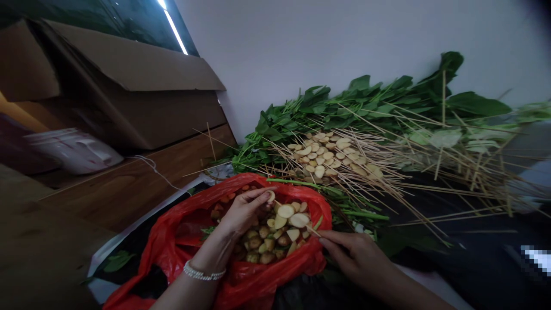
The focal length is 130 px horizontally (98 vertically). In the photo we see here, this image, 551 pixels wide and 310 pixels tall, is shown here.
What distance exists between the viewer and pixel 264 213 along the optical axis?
12.85 inches

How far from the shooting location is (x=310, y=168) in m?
0.375

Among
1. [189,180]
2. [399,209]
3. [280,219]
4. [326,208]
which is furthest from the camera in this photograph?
[189,180]

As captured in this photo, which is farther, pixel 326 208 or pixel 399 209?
pixel 399 209

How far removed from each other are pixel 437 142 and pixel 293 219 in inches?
18.40

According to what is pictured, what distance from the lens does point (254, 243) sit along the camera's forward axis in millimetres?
263

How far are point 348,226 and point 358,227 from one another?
0.081ft

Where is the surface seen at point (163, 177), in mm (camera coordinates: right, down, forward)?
(-355, 83, 407)

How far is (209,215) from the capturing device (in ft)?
1.138

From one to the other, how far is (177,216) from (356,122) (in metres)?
0.607

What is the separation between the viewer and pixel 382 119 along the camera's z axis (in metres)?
0.435

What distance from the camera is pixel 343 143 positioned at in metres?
0.395

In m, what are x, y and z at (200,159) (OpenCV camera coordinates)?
(-0.305, 0.013, 0.513)

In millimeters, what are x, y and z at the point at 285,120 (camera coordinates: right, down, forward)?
(18, -171, 470)

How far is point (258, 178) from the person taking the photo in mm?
385

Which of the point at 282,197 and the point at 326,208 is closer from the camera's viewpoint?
the point at 326,208

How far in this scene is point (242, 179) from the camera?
1.260ft

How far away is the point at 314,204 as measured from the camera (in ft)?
1.006

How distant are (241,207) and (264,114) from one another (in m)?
0.378

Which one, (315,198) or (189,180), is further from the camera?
(189,180)

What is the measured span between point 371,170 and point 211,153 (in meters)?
0.552

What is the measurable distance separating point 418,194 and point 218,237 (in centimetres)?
49.3

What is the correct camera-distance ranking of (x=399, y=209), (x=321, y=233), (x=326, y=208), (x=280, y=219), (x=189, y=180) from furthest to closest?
(x=189, y=180) → (x=399, y=209) → (x=280, y=219) → (x=326, y=208) → (x=321, y=233)
